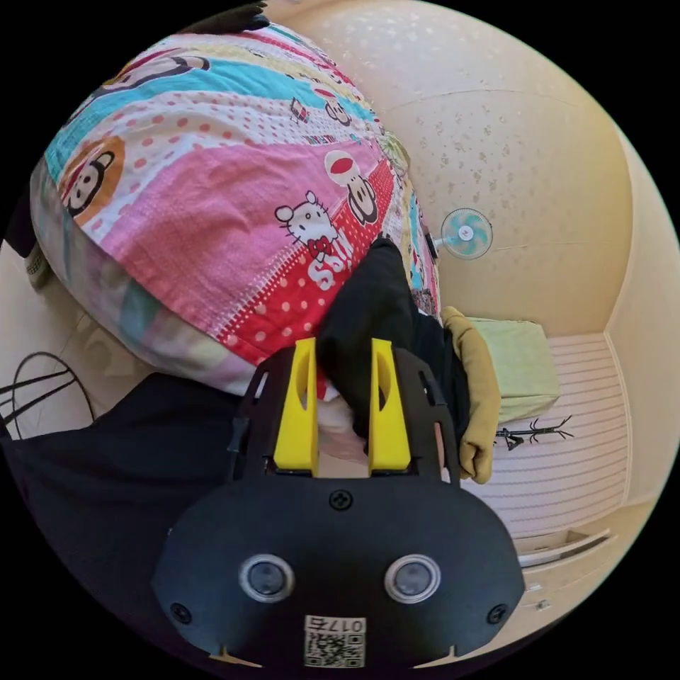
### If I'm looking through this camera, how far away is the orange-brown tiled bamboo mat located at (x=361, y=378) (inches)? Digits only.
no orange-brown tiled bamboo mat in view

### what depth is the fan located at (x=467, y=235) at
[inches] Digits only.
41.8

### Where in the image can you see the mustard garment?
(x=474, y=382)

